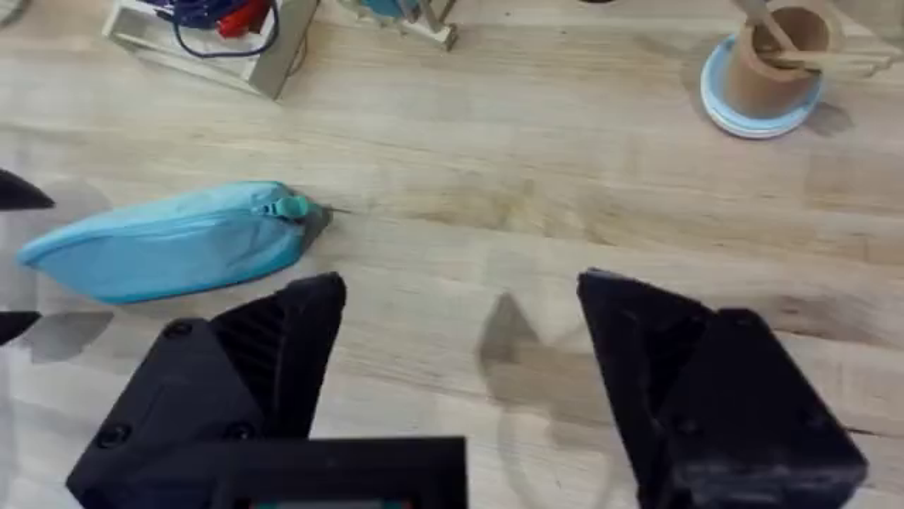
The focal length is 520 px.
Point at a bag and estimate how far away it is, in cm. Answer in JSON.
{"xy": [208, 239], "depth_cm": 39.3}
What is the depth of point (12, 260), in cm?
53.6
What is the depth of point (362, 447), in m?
0.10
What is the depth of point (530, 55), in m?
0.44
